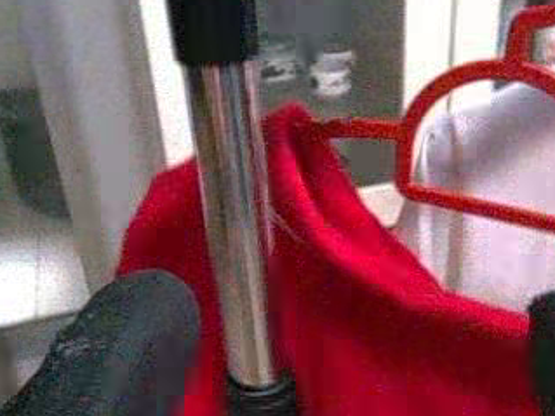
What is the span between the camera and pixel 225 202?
0.745 ft

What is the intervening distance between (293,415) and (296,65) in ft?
2.288

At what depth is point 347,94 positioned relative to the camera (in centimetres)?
94.7

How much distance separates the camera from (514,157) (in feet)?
1.125

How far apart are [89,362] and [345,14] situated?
838 millimetres

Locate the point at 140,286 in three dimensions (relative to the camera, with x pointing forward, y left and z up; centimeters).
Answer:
(9.3, 1.8, -1.0)

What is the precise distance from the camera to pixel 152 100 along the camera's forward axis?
832 mm

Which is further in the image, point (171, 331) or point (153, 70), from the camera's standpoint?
point (153, 70)

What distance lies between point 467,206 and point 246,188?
160 mm

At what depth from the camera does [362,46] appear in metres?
0.900

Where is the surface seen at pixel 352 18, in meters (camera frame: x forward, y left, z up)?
(0.872, -0.092, 0.228)

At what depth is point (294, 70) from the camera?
35.95 inches

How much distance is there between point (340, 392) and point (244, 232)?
0.292 ft

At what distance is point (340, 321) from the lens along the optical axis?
0.893 ft

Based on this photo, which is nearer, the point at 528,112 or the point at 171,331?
the point at 171,331

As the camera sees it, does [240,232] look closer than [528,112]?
Yes

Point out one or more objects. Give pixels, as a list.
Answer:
- red hanger [522,134]

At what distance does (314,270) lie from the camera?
0.885 feet
